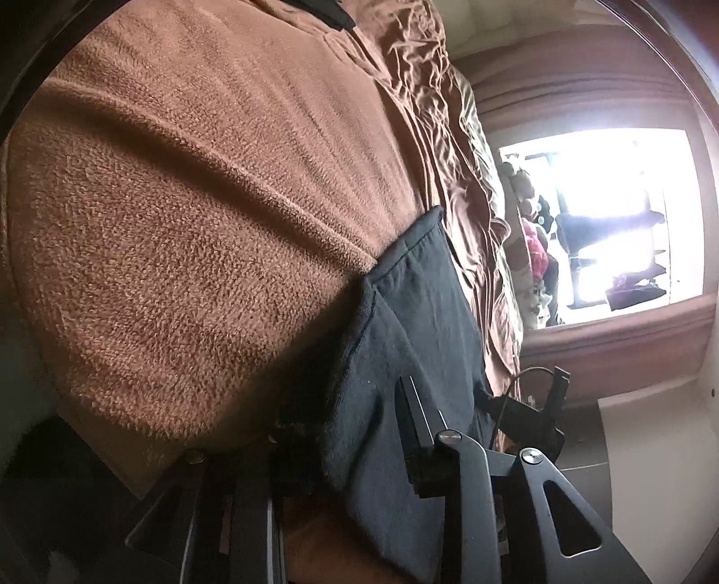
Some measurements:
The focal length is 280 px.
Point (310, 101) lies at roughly 14.1 centimeters from the camera.
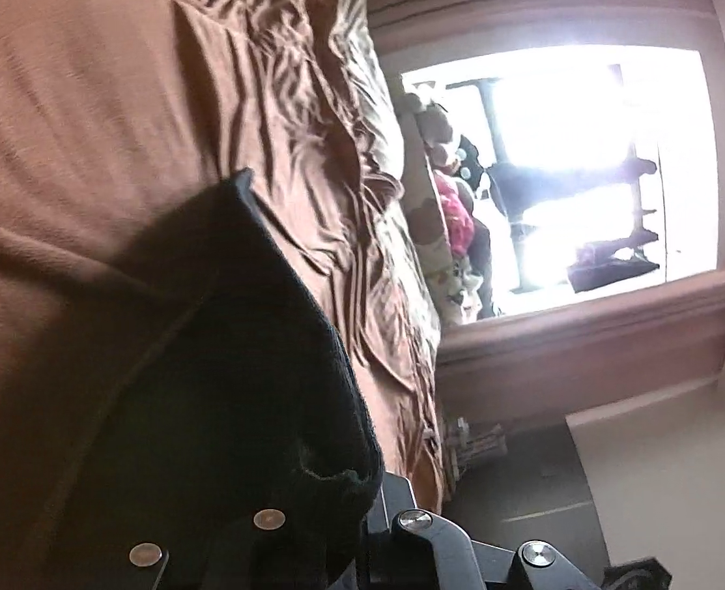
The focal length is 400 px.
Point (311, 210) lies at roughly 59.9 centimeters from the camera.
